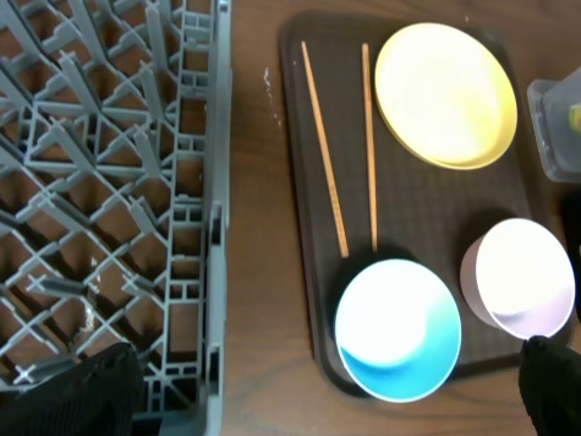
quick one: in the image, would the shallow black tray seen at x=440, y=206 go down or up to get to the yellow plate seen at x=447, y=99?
Up
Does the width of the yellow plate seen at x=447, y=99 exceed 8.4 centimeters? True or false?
True
